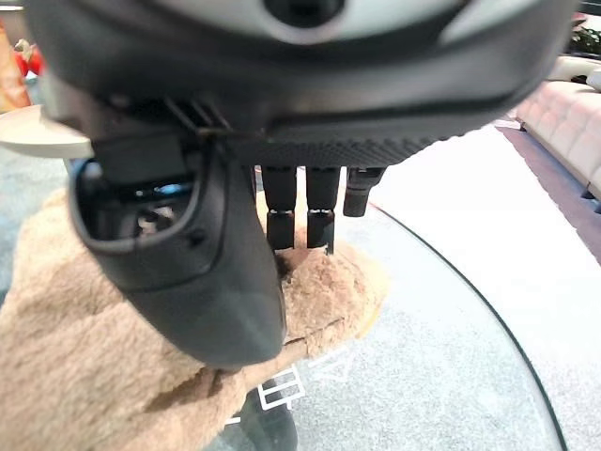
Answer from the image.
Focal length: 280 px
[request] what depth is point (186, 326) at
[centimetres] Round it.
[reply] 8
